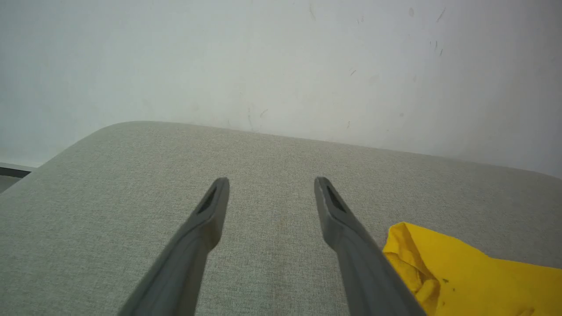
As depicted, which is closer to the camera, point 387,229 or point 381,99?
point 387,229

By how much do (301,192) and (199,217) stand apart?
0.22 meters

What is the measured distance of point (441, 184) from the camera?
0.35 meters

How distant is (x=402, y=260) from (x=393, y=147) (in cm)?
46.2

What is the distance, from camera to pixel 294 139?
17.59 inches

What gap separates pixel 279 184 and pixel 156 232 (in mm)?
154

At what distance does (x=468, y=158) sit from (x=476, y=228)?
0.47 meters

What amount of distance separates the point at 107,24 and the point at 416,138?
82.6cm

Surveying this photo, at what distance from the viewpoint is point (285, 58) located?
506mm

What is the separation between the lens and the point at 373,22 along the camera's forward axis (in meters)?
0.45

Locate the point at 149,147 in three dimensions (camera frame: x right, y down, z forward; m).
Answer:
(-0.218, -0.009, 0.363)

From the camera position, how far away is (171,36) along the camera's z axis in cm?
49.9

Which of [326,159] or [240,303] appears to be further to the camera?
[326,159]

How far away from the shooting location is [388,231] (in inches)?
9.74

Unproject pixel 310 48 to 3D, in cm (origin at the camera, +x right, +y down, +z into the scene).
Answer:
(7.1, -23.4, 48.9)

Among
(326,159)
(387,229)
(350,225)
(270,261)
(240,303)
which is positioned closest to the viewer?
(350,225)

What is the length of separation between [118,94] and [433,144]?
0.88 m

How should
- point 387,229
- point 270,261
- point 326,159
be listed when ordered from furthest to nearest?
point 326,159 > point 387,229 > point 270,261

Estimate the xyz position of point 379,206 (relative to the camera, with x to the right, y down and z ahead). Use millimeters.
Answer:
(130, 71, 282)

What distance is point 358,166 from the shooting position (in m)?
0.37

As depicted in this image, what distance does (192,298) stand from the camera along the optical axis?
6.4cm

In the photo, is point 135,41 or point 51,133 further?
point 51,133

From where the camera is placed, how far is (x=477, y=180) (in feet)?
1.21
